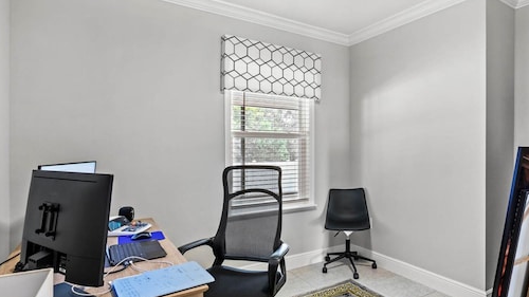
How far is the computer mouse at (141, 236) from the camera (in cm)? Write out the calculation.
Edge pixels: (131, 237), (151, 234)
True size ≈ 12.1 cm
Size in the image = √((151 - 131)² + (237 - 234)²) = 20 px
Focal length ≈ 330 px
Depth = focal length × true size / size in the image = 330 × 12.1 / 20 = 199.7 cm
